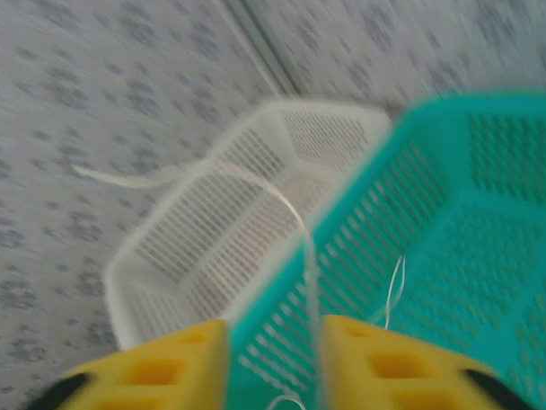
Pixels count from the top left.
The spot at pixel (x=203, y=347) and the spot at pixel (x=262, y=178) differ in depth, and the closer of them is the spot at pixel (x=203, y=347).
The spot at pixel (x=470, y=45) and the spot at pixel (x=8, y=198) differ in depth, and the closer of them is the spot at pixel (x=470, y=45).
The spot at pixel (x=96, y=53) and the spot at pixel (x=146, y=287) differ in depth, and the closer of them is the spot at pixel (x=96, y=53).
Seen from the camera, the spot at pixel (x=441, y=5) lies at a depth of 0.285 m.
